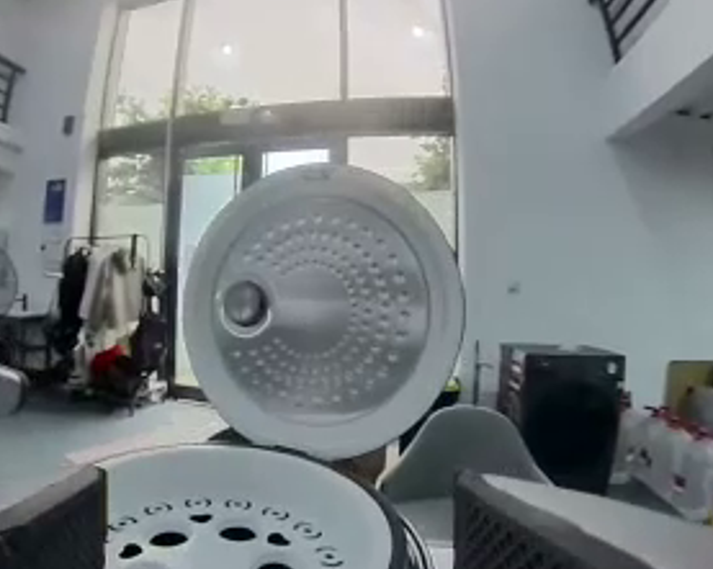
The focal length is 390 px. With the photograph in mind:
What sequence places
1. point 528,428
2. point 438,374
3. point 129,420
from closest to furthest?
1. point 438,374
2. point 528,428
3. point 129,420

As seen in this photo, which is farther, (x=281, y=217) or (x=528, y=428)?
(x=528, y=428)

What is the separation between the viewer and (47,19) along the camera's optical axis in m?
3.607

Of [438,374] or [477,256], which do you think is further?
[477,256]

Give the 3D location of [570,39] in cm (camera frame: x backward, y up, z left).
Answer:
(-312.2, 215.5, -200.7)

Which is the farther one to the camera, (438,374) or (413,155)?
(413,155)

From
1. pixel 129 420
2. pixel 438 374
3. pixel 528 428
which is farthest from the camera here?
pixel 129 420

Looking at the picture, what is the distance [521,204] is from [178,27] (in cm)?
422.6

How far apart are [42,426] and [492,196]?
13.969ft

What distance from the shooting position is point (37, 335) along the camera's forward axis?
3.344 metres

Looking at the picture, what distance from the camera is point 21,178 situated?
357.3 cm

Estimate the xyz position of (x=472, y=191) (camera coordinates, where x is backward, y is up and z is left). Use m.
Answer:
(-3.202, 0.750, -0.960)

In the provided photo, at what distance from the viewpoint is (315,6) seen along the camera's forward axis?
365.5 cm

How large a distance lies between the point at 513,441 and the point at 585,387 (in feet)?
4.210

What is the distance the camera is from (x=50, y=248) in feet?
11.634

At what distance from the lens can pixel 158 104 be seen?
3.848 meters

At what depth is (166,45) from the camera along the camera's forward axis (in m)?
3.865

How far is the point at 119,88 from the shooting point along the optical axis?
3933 mm

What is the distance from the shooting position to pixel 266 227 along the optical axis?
0.364m

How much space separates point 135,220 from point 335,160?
7.681 feet

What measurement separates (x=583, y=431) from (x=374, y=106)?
3073mm

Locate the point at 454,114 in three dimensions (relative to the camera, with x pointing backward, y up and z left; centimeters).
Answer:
(-338.9, 150.0, -90.8)

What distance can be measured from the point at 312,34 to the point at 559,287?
3321 millimetres
